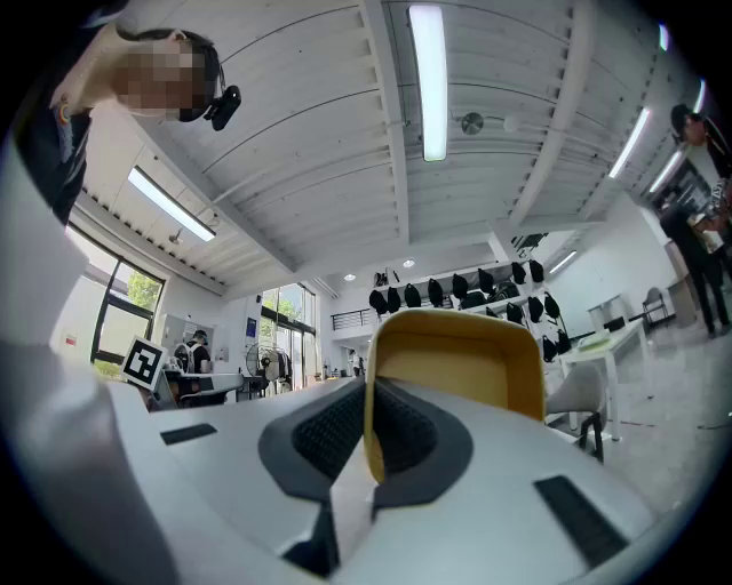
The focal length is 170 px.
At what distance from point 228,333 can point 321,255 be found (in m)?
2.480

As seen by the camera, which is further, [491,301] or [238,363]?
[238,363]

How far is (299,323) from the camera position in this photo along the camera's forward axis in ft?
18.275

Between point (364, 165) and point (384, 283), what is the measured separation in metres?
1.289

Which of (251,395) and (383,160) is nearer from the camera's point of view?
(383,160)

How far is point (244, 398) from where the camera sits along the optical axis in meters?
2.683

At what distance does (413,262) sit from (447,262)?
3.288 feet

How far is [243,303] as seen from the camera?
11.282 feet

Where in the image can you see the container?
(463, 369)

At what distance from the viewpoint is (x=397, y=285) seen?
1711 millimetres

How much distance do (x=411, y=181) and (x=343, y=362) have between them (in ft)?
22.290

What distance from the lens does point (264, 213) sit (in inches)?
68.71

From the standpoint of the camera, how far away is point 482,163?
4.795ft

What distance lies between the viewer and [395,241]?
2.501 m

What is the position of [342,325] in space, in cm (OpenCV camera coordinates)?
(-113.3, 134.9, 694.1)

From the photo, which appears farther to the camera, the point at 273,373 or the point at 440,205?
the point at 273,373

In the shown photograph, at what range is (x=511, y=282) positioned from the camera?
1677 mm

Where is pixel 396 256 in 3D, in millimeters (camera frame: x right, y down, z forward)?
(382, -525, 2459)
